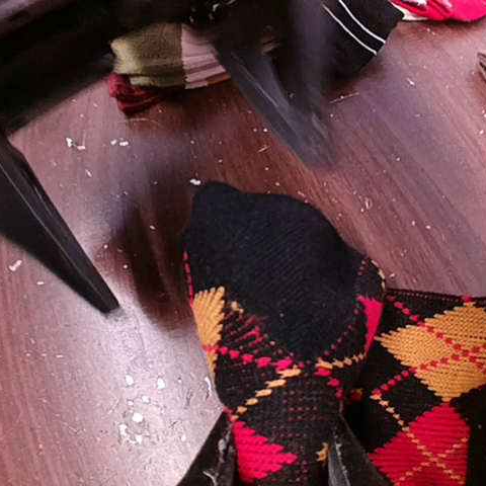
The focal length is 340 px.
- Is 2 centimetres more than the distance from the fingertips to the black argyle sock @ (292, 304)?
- no
